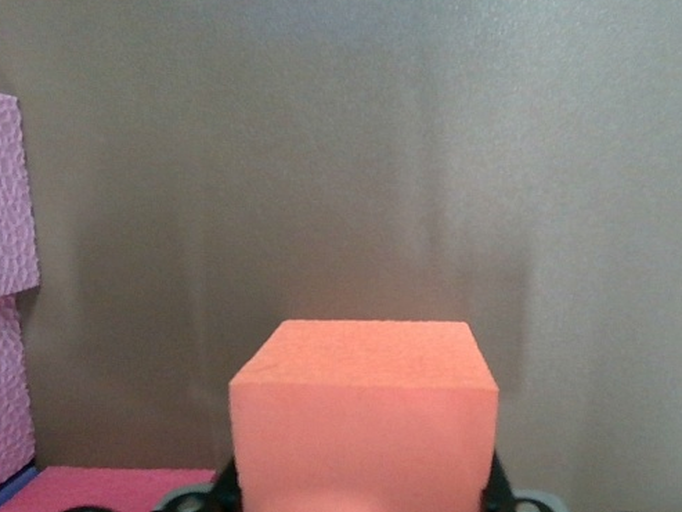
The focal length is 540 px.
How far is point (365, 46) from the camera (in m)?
0.160
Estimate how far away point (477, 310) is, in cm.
17.4
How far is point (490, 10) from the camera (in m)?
0.158
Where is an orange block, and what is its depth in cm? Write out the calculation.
Position in the image: (364, 418)
Edge pixels: (237, 460), (490, 460)
Size in pixels = 490 - 237 = 253 px
Real size ~ 5.5 cm
Depth = focal length * real size / size in pixels = 540 * 5.5 / 253 = 11.7 cm
